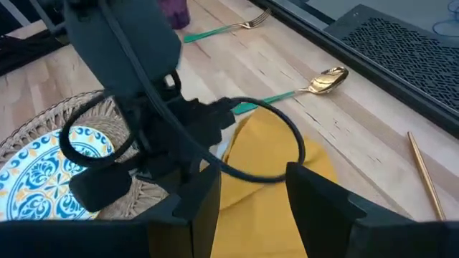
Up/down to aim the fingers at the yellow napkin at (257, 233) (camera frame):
down
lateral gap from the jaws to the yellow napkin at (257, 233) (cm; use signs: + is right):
+2
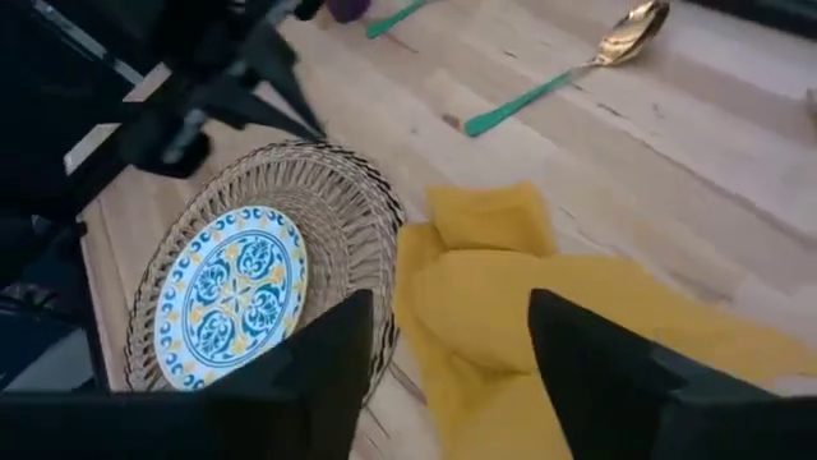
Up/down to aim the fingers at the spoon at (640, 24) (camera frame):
up
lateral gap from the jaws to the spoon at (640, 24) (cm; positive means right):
+19
